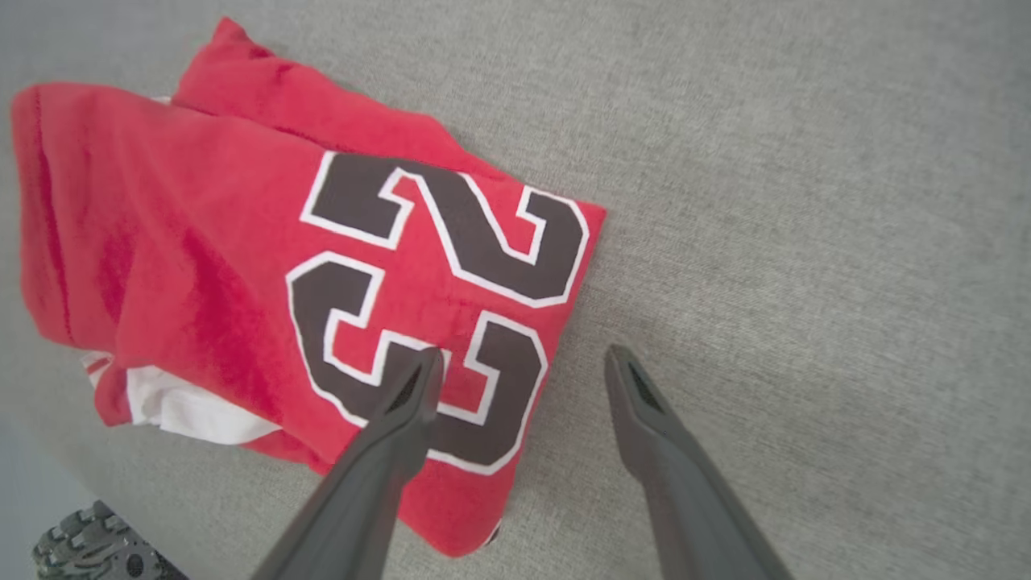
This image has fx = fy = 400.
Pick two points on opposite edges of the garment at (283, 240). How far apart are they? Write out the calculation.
Actual size: about 14.2 cm
Edges: (207, 438), (341, 89)
Size in pixels = sqrt((341 - 207)^2 + (438 - 89)^2) = 374 px
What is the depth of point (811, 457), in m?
0.13
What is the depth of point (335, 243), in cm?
11.2
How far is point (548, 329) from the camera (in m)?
0.12
